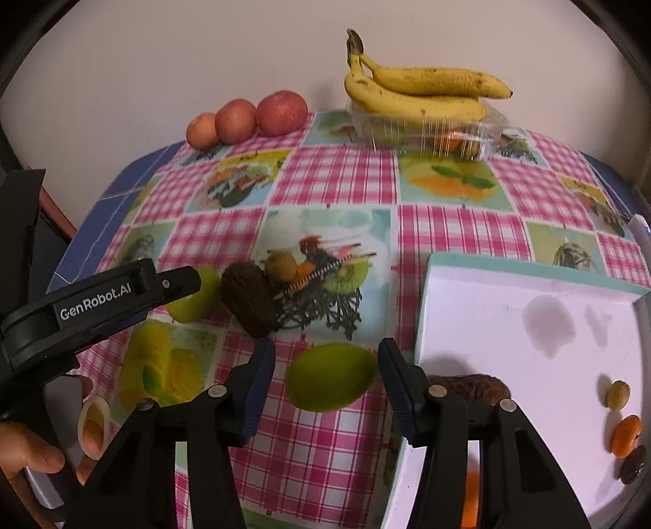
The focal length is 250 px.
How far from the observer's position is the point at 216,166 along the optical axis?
1.031 feet

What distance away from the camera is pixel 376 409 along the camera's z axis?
137mm

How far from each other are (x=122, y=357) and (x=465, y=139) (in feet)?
1.407

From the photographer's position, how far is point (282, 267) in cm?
17.9

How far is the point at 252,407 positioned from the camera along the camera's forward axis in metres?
0.073

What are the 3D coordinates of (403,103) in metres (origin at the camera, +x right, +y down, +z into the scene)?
(0.082, -0.180, 0.200)

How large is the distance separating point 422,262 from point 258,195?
0.179m

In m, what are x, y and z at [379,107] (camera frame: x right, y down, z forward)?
(0.057, -0.176, 0.207)

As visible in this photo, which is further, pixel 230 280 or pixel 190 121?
pixel 190 121

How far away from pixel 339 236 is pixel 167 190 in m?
0.296

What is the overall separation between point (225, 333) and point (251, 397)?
0.387 ft

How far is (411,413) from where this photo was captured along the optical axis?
0.065 metres

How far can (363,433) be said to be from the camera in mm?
130

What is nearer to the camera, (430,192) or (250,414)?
(250,414)

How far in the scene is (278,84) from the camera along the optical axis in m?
0.330

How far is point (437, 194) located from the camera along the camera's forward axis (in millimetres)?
206

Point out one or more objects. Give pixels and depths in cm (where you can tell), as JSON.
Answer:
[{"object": "white tray", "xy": [509, 309], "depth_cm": 14.5}, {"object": "clear plastic box", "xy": [427, 130]}, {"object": "green pear", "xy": [330, 377], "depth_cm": 11.8}, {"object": "avocado", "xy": [249, 300], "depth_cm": 16.3}]

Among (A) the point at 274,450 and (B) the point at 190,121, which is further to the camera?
(B) the point at 190,121
